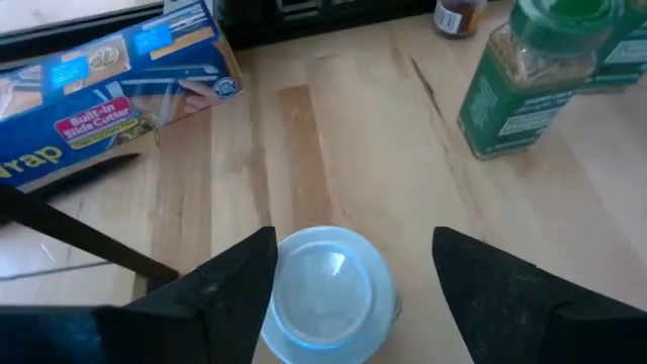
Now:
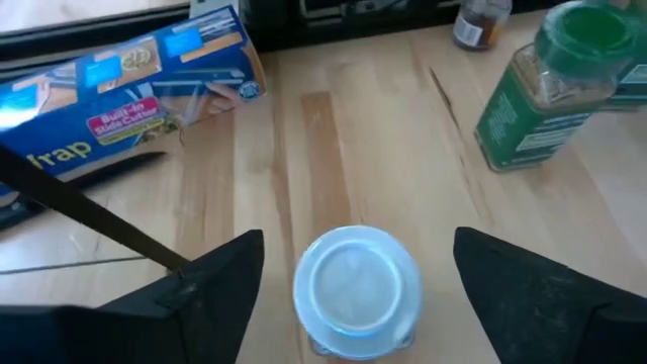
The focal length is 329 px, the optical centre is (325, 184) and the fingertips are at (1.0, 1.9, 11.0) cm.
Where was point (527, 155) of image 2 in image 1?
[511, 139]
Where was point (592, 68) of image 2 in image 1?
[569, 41]
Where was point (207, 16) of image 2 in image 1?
[178, 12]
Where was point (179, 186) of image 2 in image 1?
[155, 188]
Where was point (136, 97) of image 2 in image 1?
[106, 97]
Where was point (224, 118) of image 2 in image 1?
[201, 117]
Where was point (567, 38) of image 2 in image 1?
[542, 11]
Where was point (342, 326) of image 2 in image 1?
[305, 338]
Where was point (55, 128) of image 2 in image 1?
[21, 133]
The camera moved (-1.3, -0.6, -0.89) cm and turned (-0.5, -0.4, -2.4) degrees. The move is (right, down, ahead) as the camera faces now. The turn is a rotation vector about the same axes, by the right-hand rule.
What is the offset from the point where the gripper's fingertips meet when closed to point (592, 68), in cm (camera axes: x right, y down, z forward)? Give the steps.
Match in image 1: (569, 41)
Lens distortion: small
With the camera's turn undone = (569, 41) rotated by (0.5, 0.4, 2.4) degrees = (579, 47)
Disparity in y = 47 - 68 = -21 px
Pixels from centre = 47 - 184 = -137 px
Depth = (focal length · move down - pixels from centre · move ahead) / disparity = (329 · (-0.6) - (-137) · (-0.89)) / (-21) = (-197.4 - 121.93) / (-21) = -319.33 / (-21) = 15.2 cm
Right of the camera ≈ 12.5 cm
Down from the camera ≈ -5.5 cm
From the fingertips = (right, down, depth) - fingertips = (12.5, -5.5, 15.2) - (1.0, 1.9, 11.0) = (11.5, -7.4, 4.2) cm
Would the fingertips close on that exact spot? no
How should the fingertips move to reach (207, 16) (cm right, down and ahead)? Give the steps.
Match in image 1: (178, 12)
Lens distortion: small
With the camera's turn undone = (178, 12) rotated by (0.5, 0.4, 2.4) degrees = (187, 3)
Disparity in x = 187 - 207 = -20 px
Pixels from centre = 187 - 325 = -138 px
Depth = (focal length · move right - pixels from centre · move ahead) / disparity = (329 · (-1.3) - (-138) · (-0.89)) / (-20) = (-427.7 - 122.82) / (-20) = -550.52 / (-20) = 27.5 cm
Right of the camera ≈ -10.0 cm
Down from the camera ≈ -14.2 cm
From the fingertips = (right, down, depth) - fingertips = (-10.0, -14.2, 27.5) - (1.0, 1.9, 11.0) = (-11.0, -16.1, 16.5) cm
Would the fingertips close on that exact spot? no
